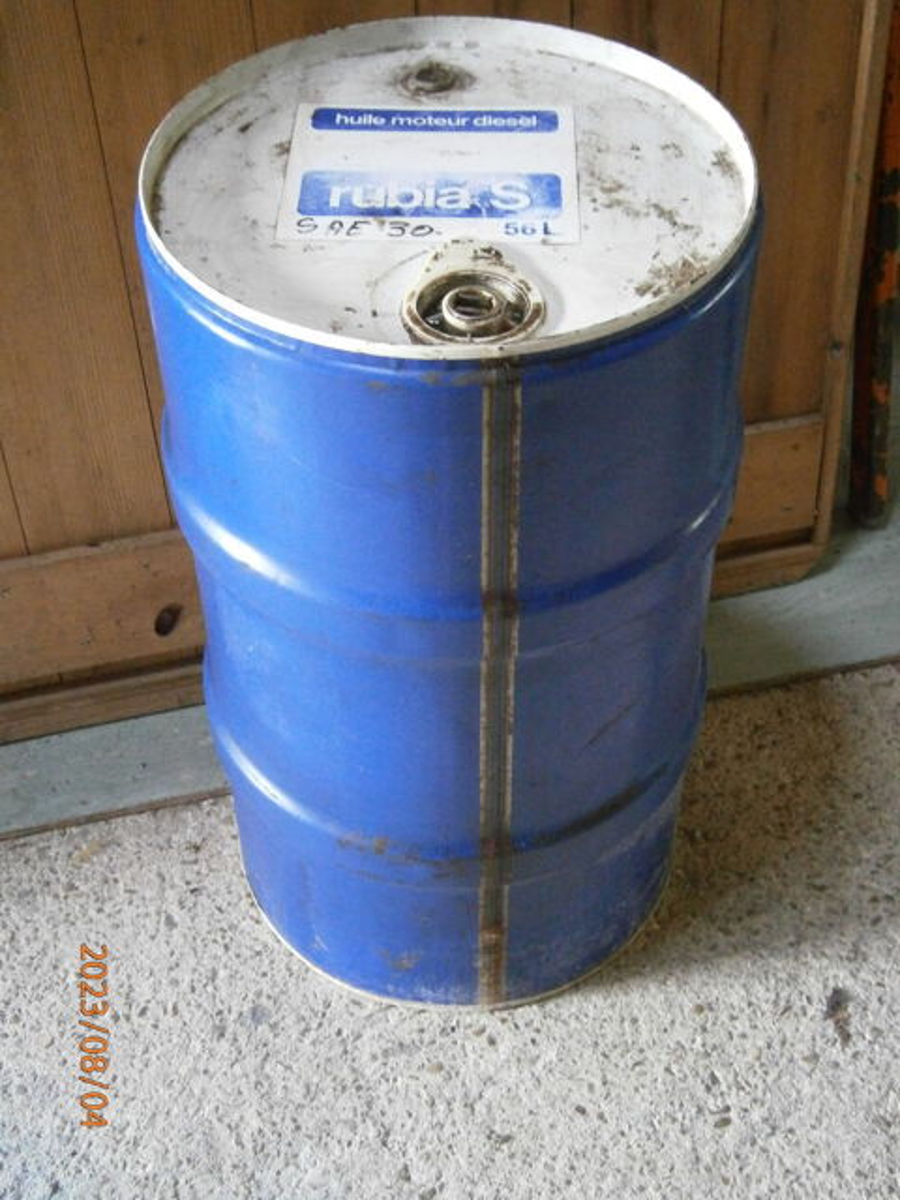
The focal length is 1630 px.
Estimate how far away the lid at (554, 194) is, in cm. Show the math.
Edges: (135, 186), (756, 186)
Actual span ~ 37.8 cm
Span in pixels = 756 - 135 = 621 px
Depth = focal length * actual span / span in pixels = 1630 * 37.8 / 621 = 99.2 cm
